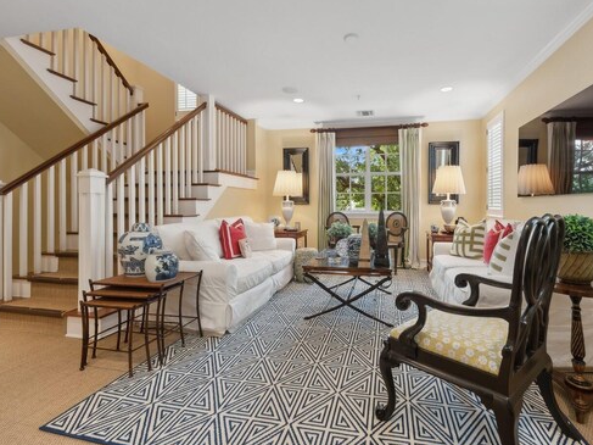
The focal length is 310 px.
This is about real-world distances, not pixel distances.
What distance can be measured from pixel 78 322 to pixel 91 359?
1.84ft

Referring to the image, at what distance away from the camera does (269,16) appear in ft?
7.96

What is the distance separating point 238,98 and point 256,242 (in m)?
2.03

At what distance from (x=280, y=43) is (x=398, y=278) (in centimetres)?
330

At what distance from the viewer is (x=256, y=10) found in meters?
2.36

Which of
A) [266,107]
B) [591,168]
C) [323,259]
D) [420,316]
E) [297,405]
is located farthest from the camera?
[266,107]

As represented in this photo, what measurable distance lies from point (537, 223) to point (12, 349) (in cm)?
354

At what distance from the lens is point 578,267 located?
1.55m

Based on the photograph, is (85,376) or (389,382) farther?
(85,376)

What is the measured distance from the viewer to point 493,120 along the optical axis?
414 cm

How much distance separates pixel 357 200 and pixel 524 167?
291 cm

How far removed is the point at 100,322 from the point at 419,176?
15.2ft

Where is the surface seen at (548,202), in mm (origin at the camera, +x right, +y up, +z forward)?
(2445, 189, 2716)

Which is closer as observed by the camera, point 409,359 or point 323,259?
point 409,359

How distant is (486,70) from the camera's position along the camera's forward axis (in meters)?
3.11

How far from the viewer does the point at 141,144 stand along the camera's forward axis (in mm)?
4540

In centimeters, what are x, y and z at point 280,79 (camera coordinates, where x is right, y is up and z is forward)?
(-16, 170, 366)

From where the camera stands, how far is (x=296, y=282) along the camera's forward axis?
432 centimetres

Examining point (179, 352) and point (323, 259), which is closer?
point (179, 352)

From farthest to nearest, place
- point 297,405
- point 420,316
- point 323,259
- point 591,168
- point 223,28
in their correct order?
point 323,259
point 223,28
point 591,168
point 297,405
point 420,316

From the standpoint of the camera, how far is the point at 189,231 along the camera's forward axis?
304cm

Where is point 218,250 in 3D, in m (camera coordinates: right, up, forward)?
(-0.83, -0.30, 3.57)

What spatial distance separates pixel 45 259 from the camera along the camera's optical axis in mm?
3502
